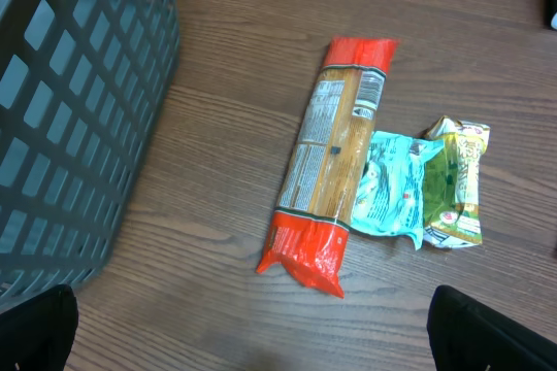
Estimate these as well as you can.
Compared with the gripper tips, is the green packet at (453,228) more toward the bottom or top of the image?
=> Top
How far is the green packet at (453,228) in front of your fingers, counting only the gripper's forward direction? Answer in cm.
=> Approximately 19.4 cm
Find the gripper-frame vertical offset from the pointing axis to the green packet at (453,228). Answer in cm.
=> Down: 10.1 cm
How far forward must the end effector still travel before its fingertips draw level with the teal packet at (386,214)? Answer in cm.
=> Approximately 21.9 cm
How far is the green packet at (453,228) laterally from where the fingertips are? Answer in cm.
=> Right: 19.5 cm
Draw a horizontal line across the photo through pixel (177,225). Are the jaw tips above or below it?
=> Below
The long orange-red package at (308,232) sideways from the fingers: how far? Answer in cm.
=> Right: 6.0 cm
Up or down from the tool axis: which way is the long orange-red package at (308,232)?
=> Down
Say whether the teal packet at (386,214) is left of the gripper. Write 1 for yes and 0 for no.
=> 0
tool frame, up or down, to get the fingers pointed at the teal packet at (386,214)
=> Down
